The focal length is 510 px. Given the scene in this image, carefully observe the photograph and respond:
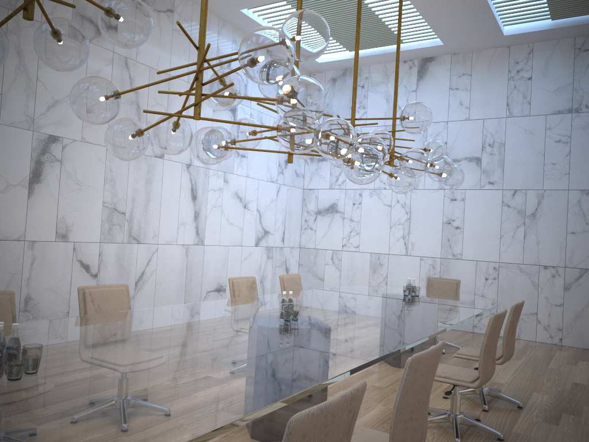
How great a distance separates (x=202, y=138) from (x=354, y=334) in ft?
5.69

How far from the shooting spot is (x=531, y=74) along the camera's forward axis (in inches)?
340

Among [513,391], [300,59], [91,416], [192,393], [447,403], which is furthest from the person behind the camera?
[513,391]

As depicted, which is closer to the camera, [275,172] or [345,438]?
[345,438]

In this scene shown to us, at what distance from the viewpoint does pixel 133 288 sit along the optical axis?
23.3 feet

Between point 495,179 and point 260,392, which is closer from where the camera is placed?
point 260,392

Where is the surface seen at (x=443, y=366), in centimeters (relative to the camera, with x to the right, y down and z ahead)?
(126, 124, 434)

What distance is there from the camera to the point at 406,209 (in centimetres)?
966

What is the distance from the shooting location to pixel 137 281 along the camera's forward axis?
715 cm

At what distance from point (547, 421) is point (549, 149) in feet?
17.4

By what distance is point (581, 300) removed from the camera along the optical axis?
805cm

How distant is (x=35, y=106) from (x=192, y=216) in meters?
2.88

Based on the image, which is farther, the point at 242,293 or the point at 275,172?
the point at 275,172

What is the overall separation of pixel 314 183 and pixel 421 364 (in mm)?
8561

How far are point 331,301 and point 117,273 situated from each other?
320 cm

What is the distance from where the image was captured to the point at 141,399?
6.33 ft

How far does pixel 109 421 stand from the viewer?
1.70 metres

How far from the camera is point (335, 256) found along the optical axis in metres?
10.4

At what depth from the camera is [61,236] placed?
6.14m

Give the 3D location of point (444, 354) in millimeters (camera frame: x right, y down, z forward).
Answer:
(2050, 1822, 6980)

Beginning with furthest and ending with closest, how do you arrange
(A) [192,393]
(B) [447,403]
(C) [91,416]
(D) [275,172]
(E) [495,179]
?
1. (D) [275,172]
2. (E) [495,179]
3. (B) [447,403]
4. (A) [192,393]
5. (C) [91,416]

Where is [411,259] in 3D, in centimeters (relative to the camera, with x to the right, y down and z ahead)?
(219, 73, 954)

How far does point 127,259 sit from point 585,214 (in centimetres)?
702
